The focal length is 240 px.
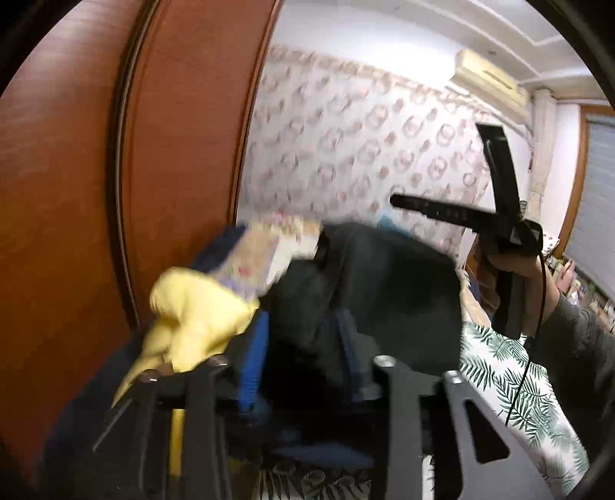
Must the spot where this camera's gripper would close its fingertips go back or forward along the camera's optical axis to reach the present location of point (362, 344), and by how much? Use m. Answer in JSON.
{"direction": "back", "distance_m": 0.044}

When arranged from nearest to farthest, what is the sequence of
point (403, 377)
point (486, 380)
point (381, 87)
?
point (403, 377) → point (486, 380) → point (381, 87)

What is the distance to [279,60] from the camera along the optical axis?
149.4cm

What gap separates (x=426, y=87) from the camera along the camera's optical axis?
1.400 meters

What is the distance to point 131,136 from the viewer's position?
0.407m

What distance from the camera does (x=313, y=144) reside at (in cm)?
177.8

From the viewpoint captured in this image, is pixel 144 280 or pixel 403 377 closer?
pixel 403 377

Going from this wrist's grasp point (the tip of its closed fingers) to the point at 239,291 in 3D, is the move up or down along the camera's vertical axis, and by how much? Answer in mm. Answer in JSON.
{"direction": "down", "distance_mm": 43}

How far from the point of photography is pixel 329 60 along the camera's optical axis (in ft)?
4.756

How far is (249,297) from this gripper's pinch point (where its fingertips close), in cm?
48.2

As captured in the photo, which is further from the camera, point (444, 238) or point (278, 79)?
point (444, 238)

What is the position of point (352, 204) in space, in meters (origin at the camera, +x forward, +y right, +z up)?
(1.927, 0.415, 0.477)

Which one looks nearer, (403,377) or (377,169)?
(403,377)

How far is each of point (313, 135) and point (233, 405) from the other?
199.6 centimetres

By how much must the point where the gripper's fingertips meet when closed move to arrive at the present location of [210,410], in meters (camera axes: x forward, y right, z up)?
(-0.078, -0.025, -0.006)

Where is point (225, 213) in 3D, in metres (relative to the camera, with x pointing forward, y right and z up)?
(1.044, -0.355, 0.219)

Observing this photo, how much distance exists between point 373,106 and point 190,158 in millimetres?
1596

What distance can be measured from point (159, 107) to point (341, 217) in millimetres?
1689

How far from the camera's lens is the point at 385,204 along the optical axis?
1.886 meters

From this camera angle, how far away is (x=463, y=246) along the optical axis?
1870 millimetres

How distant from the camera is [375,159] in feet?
5.753

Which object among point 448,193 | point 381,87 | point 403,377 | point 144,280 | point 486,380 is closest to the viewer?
point 403,377

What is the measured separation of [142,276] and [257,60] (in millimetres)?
988

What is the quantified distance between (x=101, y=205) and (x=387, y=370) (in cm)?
55.6

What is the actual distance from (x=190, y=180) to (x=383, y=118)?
1623mm

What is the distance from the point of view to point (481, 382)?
21.6cm

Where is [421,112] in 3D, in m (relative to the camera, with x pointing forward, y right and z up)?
(1.512, 0.978, 1.234)
